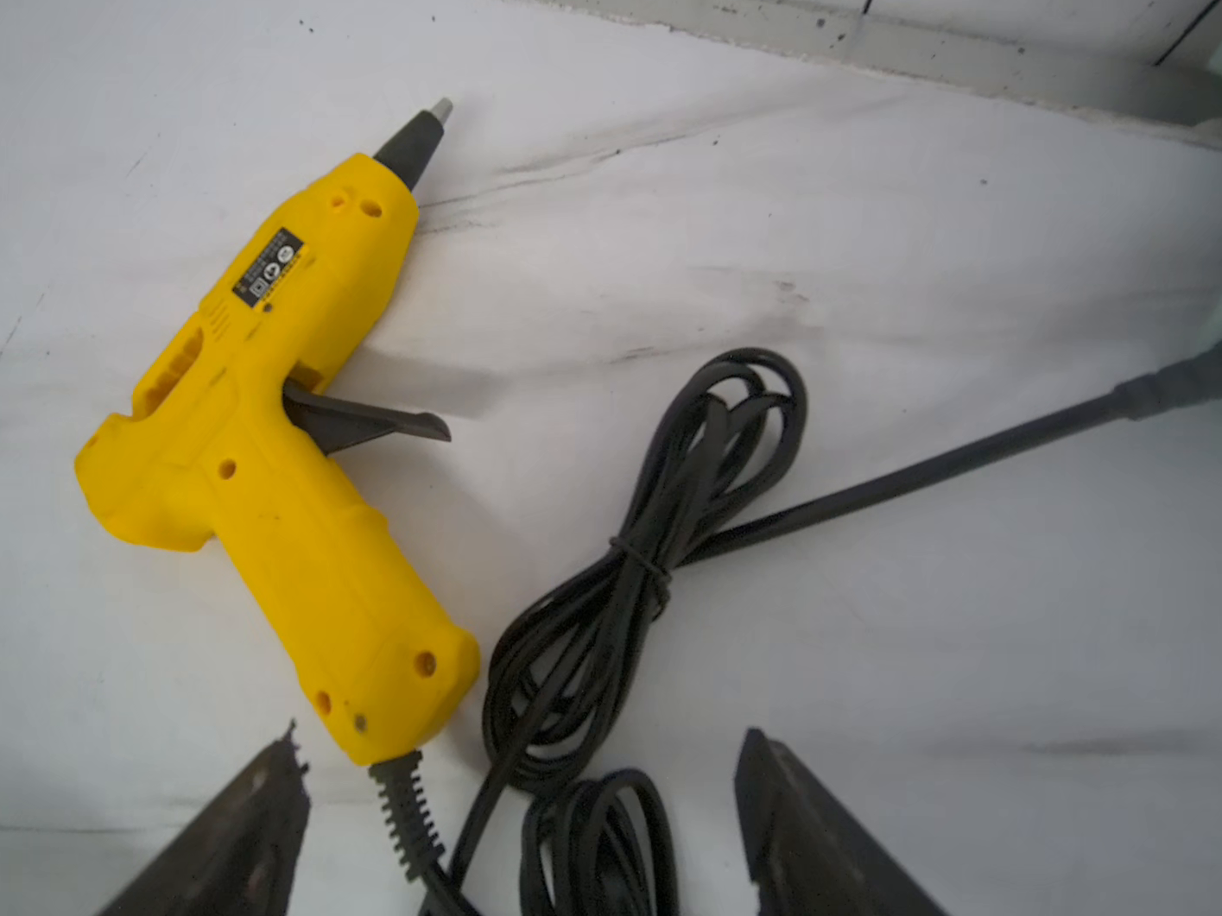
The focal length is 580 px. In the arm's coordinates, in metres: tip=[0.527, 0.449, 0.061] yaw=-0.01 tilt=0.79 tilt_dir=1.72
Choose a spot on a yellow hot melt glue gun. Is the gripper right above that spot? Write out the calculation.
Yellow hot melt glue gun: pixel (275, 426)
Spot straight below the gripper: (553, 743)
Offset right in the image ≈ -0.064 m
Offset up in the image ≈ 0.064 m
Image right, in the arm's axes = (cos(yaw), sin(yaw)) = (cos(-0.01), sin(-0.01)) = (1.000, -0.010)
Image up, in the arm's axes = (-sin(yaw), cos(yaw)) = (0.010, 1.000)
Move = offset right · image right + offset up · image up = -0.064 · (1.000, -0.010) + 0.064 · (0.010, 1.000) = (-0.063, 0.065) m
New position = tip + move = (0.527, 0.449) + (-0.063, 0.065) = (0.464, 0.514) m
Distance to move = √((-0.063)² + 0.065²) = 0.091 m
Lined up (within 0.02 m)? 0.091 ≥ 0.02, so no
